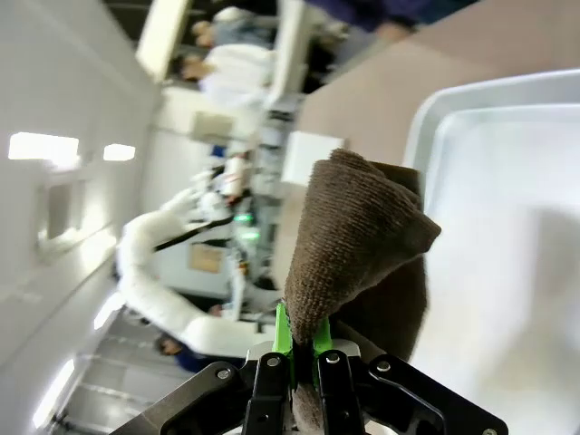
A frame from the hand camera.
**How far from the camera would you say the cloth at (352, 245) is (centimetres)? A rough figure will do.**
around 11 centimetres

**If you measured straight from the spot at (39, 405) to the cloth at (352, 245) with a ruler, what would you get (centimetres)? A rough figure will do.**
around 364 centimetres

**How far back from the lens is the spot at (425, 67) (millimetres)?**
around 378 millimetres

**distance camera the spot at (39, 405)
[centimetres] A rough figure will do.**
around 216 centimetres

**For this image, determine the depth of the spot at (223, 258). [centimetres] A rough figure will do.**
around 321 centimetres

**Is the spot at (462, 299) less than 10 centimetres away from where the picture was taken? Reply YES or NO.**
NO

